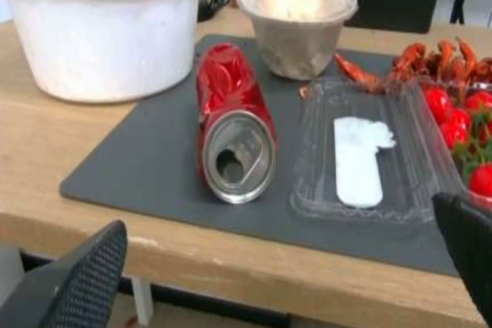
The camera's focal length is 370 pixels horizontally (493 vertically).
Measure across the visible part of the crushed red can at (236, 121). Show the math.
Actual size ≈ 13.3 cm
Opposite edges: (235, 45), (238, 203)
Apparent size = √((238 − 235)² + (203 − 45)²) = 158 px
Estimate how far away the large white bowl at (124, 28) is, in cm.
38.5
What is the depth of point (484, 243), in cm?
9.5
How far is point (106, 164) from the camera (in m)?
0.316
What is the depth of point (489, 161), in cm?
29.9
